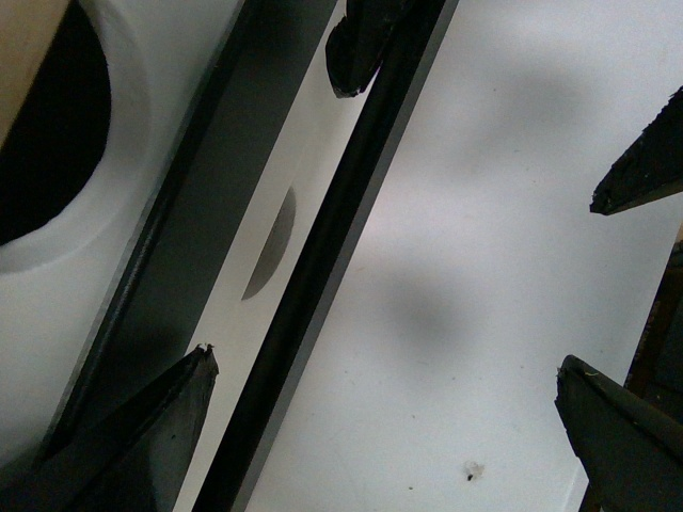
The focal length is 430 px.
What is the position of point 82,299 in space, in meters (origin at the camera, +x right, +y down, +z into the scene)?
(-0.046, 0.007, 0.075)

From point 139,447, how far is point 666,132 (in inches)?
4.95

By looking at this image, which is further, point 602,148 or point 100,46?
point 602,148

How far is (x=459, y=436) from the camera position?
0.731 ft

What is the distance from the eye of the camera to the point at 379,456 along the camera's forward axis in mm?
230

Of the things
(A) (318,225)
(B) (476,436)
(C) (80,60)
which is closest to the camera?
(C) (80,60)

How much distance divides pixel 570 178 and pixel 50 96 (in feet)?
0.77

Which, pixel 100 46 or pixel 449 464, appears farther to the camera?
pixel 449 464

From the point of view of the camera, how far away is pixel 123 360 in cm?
8.5

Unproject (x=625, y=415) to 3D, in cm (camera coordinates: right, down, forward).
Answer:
(5.3, 2.8, 7.8)

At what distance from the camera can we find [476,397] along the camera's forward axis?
0.22 m

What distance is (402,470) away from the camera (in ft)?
0.74

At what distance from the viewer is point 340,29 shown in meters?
0.10

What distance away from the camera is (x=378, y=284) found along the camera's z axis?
24.2 centimetres

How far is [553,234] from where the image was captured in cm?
22.6

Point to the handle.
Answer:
(319, 267)

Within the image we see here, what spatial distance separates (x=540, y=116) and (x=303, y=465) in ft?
0.77

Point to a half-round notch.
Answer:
[272, 244]

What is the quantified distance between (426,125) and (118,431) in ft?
0.74
